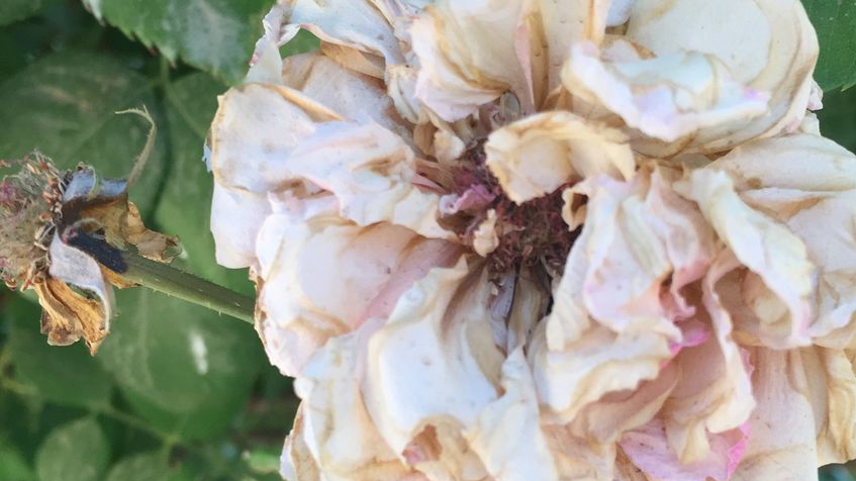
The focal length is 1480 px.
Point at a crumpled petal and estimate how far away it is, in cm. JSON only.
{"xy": [818, 239], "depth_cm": 15.5}
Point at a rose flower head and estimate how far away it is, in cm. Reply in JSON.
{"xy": [557, 245], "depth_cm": 16.9}
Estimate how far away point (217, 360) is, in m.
0.262
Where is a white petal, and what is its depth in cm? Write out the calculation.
Position in the image: (555, 153)
Edge pixels: (485, 160), (629, 147)
Span in the image = sqrt((629 - 485)^2 + (160 - 147)^2) = 145 px
Real span ≈ 1.5 cm
Distance = focal length * real span / span in the image = 1480 * 1.5 / 145 = 15.3 cm
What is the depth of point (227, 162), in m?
0.162
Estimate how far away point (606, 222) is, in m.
0.149
